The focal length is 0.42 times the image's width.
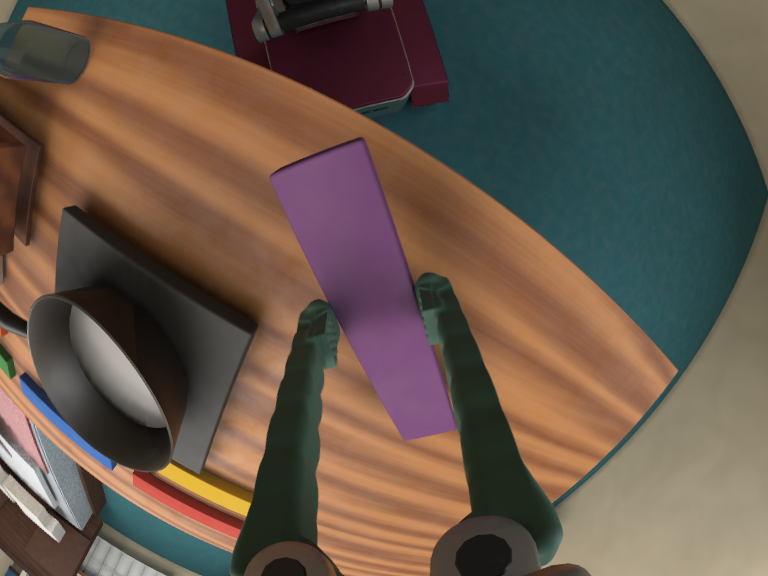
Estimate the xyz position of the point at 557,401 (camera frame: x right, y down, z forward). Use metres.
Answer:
(0.180, 0.118, 0.283)

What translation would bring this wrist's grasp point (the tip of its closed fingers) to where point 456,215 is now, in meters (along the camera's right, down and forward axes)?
(0.055, -0.063, 0.045)

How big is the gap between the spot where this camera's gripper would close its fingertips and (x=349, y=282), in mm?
24

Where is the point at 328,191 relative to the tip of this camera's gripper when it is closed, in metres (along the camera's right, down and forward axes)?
(-0.020, -0.053, -0.039)

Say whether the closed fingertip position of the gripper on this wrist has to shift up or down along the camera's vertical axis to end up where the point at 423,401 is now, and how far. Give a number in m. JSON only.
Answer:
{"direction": "down", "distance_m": 0.068}

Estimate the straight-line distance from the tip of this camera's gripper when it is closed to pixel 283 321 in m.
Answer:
0.103

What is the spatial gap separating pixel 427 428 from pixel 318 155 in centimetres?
20.6

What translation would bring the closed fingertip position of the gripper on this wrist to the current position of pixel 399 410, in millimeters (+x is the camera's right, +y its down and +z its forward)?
(15, 76, 44)

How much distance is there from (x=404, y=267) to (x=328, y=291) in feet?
0.133

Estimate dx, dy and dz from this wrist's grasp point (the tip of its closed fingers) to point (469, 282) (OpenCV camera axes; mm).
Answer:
(69, -16, 63)

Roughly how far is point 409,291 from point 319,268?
0.047m

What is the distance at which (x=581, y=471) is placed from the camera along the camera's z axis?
0.337 m

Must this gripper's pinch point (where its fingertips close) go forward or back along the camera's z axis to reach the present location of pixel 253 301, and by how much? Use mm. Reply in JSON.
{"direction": "forward", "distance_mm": 63}

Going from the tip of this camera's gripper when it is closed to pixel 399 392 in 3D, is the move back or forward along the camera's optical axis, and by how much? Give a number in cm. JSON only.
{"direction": "forward", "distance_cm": 3.2}

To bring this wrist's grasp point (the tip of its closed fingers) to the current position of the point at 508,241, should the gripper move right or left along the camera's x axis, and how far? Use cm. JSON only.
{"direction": "right", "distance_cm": 9.7}

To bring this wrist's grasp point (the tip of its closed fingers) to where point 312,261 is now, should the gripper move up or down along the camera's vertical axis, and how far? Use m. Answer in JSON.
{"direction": "up", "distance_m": 0.024}

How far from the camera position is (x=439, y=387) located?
0.204 meters

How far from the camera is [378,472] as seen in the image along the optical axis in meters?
0.307

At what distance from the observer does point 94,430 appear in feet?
0.681

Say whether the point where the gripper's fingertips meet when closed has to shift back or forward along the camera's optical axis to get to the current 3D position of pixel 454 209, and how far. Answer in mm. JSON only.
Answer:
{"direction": "forward", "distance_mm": 44}
